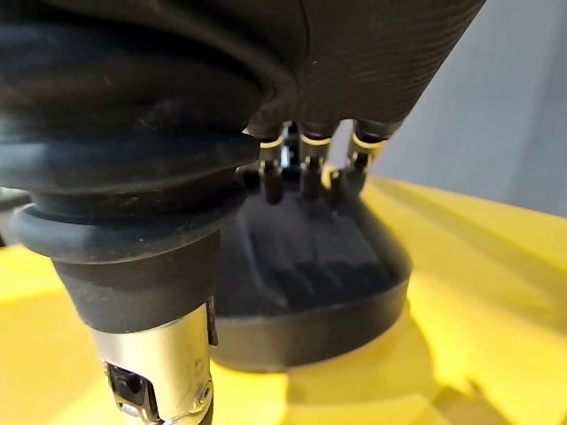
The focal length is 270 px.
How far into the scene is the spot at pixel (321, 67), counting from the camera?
About 65 millimeters

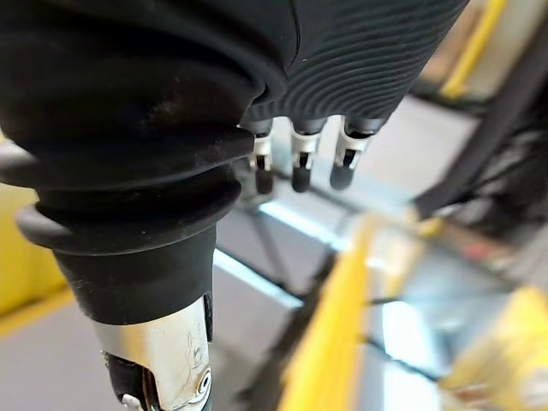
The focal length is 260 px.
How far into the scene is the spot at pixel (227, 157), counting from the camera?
About 60 millimeters

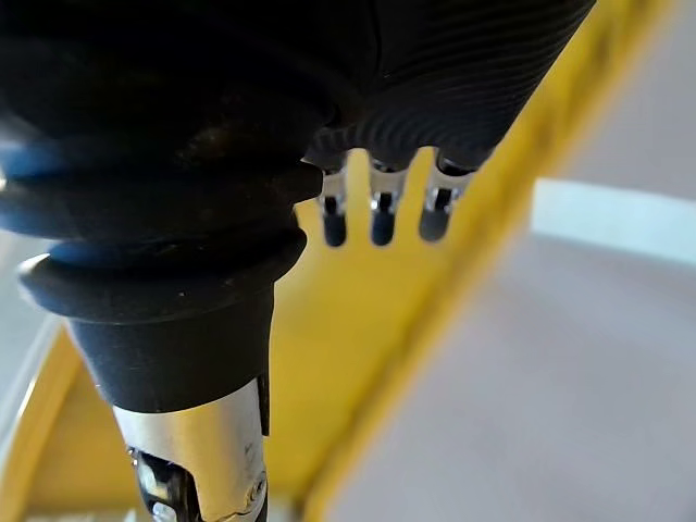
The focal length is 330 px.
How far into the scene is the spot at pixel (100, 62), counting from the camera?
About 34 millimeters

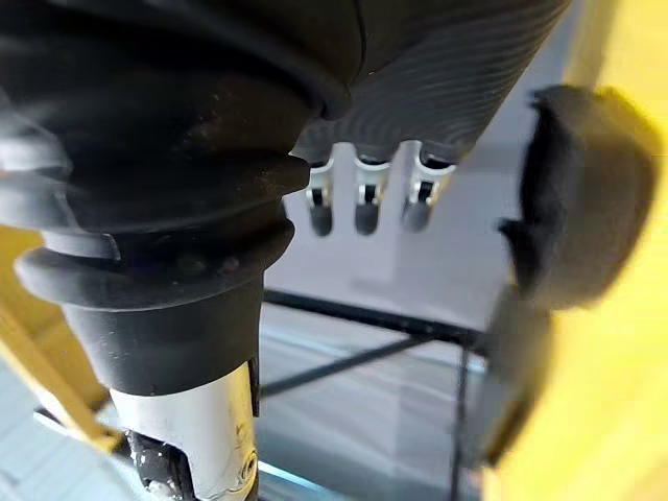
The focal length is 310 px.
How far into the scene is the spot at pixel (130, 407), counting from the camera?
About 67 millimeters

